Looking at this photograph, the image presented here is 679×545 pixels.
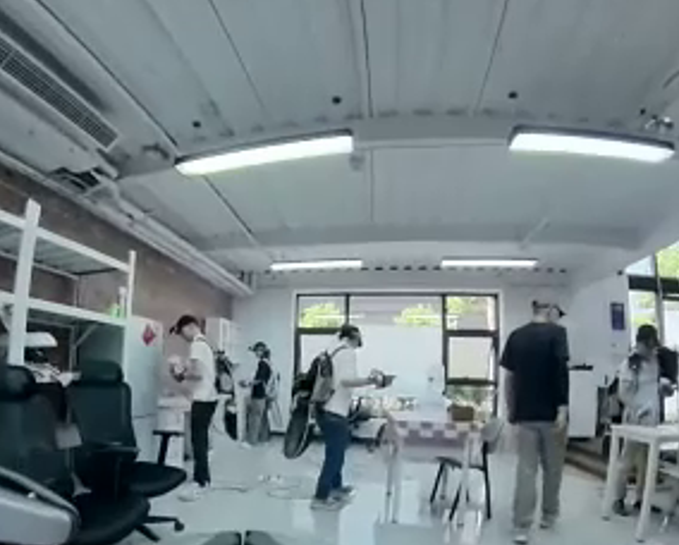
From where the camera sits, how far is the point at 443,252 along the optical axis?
16.002ft

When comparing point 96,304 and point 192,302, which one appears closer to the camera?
point 96,304

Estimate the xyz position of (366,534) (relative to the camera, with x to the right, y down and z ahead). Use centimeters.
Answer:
(27.7, 181.1, 215.4)

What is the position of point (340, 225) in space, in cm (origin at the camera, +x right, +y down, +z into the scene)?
(2.0, -56.1, 446.3)

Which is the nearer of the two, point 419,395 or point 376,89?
point 376,89

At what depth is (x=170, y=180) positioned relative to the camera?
127.68 inches

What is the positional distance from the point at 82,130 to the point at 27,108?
0.38 meters

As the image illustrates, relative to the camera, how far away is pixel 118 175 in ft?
9.10

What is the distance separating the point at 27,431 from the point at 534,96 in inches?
140.57

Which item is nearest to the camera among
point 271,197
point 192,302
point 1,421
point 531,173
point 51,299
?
point 1,421

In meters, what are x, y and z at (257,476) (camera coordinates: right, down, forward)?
(-0.773, 2.040, 3.161)

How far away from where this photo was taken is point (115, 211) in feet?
9.74

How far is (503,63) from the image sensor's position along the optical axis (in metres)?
2.14

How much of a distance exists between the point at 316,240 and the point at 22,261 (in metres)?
3.31

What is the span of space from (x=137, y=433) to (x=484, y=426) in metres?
2.78

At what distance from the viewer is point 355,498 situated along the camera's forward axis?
284.0cm

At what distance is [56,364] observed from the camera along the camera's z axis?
224.0cm

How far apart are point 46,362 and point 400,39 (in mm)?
2812

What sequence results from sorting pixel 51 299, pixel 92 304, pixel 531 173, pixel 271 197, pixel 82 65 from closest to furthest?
pixel 82 65
pixel 51 299
pixel 92 304
pixel 531 173
pixel 271 197

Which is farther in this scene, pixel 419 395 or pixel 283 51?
pixel 419 395

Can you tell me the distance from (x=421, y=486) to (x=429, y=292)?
2.84 meters

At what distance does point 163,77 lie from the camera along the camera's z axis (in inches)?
81.67

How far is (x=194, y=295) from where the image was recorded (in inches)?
188.30
